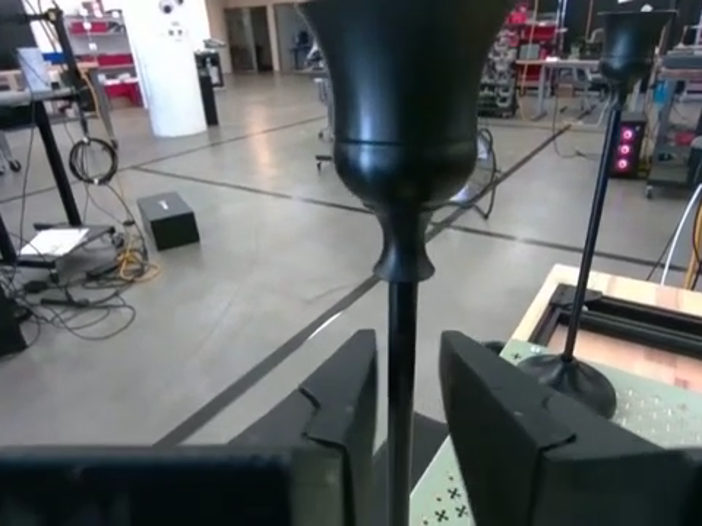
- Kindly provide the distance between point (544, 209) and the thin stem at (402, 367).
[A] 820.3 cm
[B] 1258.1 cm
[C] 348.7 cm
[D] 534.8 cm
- [C]
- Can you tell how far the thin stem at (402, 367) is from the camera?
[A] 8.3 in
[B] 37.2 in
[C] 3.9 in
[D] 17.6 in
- [C]
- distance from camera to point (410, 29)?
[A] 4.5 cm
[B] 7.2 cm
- [B]
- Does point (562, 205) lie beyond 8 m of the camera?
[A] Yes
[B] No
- [B]
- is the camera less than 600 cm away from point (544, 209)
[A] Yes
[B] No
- [A]
